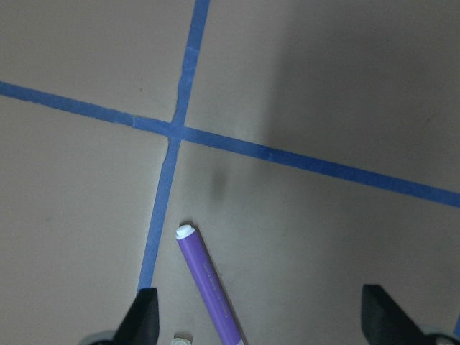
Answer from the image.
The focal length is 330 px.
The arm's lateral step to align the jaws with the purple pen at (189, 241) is 1.7 inches to the left.
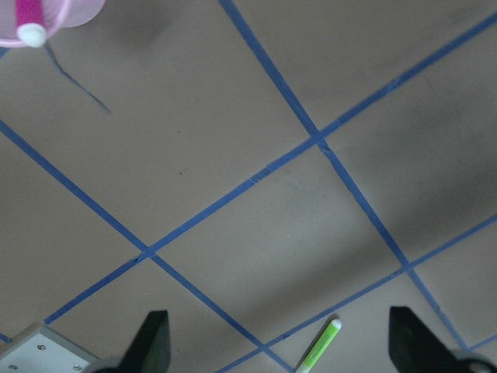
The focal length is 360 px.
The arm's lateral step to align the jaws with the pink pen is 5.5 inches to the left.
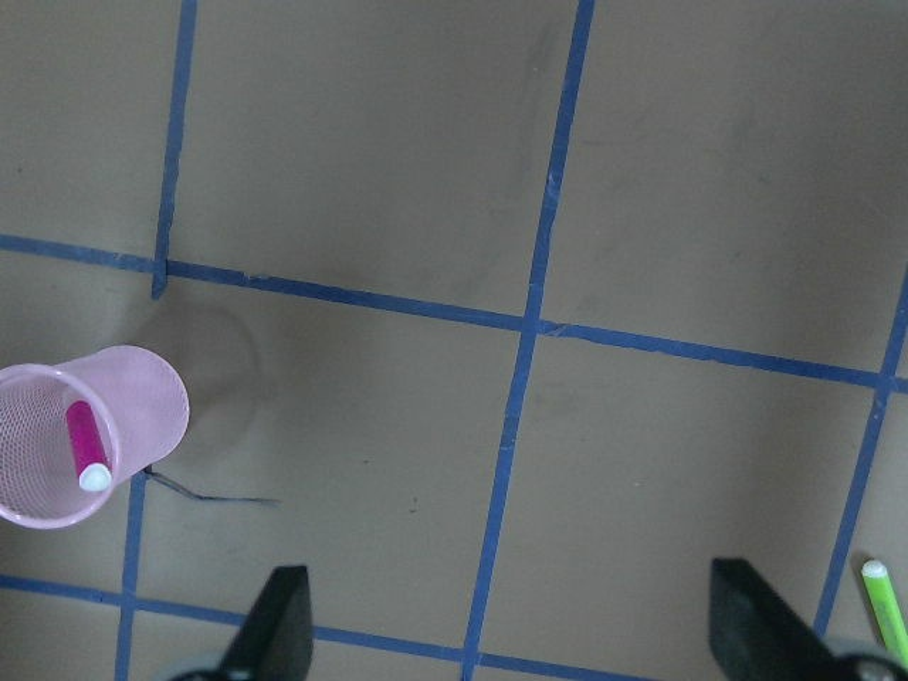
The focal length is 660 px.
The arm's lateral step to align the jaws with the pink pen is 7.8 inches to the left.
